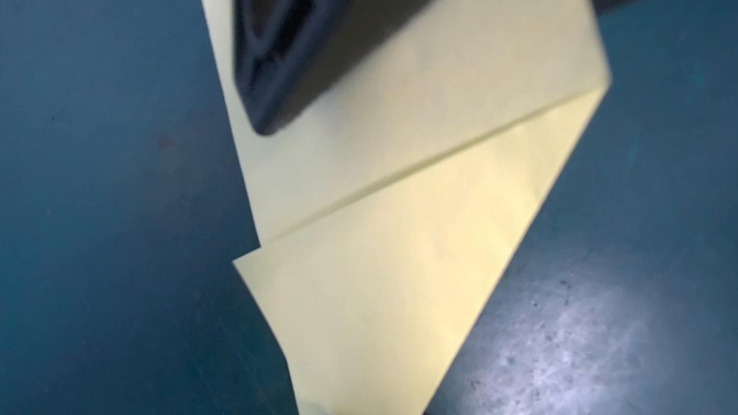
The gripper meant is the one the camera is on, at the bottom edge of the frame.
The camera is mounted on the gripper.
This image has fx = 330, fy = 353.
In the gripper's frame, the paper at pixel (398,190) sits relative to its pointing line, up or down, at 4.8 centimeters up.
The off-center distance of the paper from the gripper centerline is 0.9 centimeters to the right.
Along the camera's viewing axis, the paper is 10.9 centimeters out.
